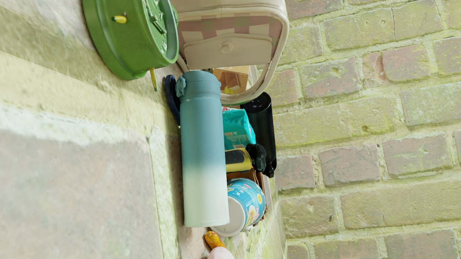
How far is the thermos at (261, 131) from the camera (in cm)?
78.0
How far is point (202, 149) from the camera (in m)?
0.440
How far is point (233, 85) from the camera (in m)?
0.718
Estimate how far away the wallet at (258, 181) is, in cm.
71.1
